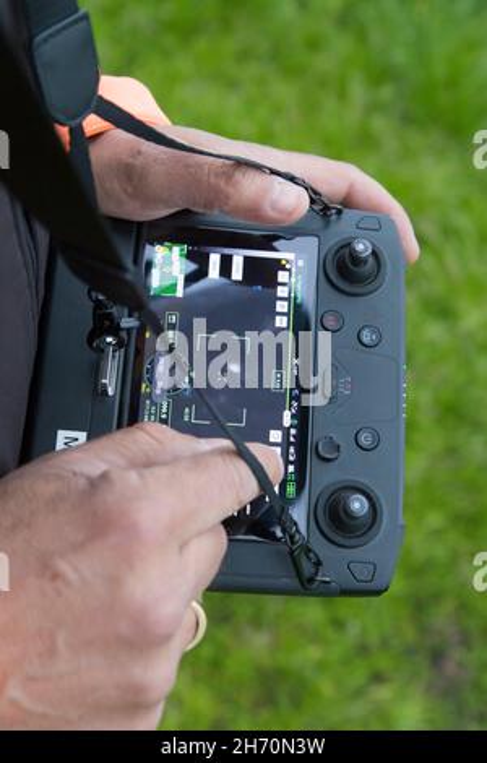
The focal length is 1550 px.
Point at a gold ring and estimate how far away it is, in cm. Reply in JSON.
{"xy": [198, 625], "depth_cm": 63.2}
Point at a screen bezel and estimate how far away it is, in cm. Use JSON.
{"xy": [307, 306], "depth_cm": 71.1}
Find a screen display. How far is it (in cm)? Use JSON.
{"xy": [232, 348], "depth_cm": 69.8}
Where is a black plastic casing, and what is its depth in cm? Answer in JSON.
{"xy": [336, 421], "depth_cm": 69.9}
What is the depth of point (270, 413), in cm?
69.5
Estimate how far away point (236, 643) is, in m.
0.926
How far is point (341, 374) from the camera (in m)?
0.703
